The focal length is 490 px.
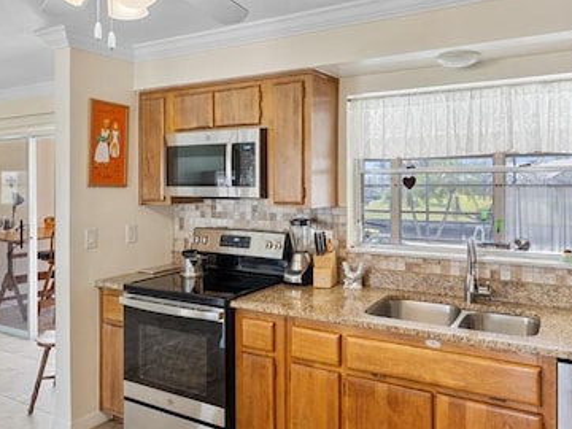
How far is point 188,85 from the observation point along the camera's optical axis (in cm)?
306

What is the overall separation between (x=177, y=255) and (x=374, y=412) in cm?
194

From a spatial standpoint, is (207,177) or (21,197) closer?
(207,177)

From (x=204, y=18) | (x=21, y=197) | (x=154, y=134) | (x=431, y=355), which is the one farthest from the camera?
(x=21, y=197)

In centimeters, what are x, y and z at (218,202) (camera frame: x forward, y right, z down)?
(346, -46, -9)

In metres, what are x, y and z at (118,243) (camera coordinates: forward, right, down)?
(3.27, -1.07, 0.18)

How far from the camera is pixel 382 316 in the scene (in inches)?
95.3

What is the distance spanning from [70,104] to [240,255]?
4.45 ft

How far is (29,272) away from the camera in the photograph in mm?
4890

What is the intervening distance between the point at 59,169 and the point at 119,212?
0.46m

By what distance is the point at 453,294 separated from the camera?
8.60 ft

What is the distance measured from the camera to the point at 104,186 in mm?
3125

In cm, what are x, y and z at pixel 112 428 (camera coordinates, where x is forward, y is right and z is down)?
(317, -104, 128)

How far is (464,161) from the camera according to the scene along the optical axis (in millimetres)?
2698

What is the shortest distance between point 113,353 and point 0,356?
2068mm

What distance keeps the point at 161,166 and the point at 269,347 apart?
1433 mm

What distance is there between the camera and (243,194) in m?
2.90

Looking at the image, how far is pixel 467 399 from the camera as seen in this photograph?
2002 millimetres

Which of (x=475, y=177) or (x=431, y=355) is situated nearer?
(x=431, y=355)

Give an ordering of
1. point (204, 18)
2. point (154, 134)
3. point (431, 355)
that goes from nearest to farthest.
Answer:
point (431, 355)
point (204, 18)
point (154, 134)

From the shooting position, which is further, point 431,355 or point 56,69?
point 56,69

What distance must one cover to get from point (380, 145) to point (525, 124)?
80cm

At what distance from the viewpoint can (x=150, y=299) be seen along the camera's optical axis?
2.82m
